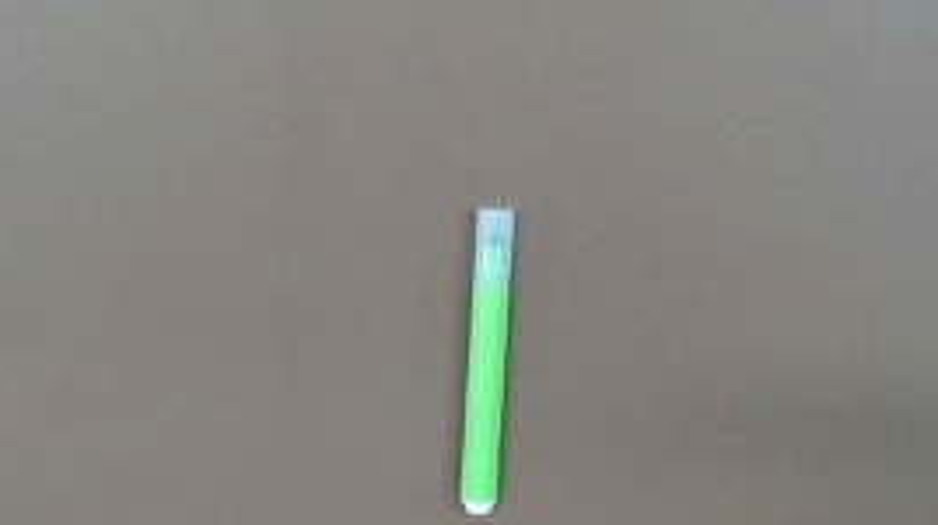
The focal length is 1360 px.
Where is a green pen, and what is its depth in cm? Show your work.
Position in the image: (495, 222)
Edge pixels: (478, 516), (496, 208)
Apparent size = √((496 - 478)² + (516 - 208)²) = 309 px
Actual size ≈ 13.4 cm
Distance = focal length × actual size / apparent size = 1360 × 13.4 / 309 = 59.0 cm
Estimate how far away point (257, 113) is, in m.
0.57
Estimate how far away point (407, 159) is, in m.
0.57
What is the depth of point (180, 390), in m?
0.59
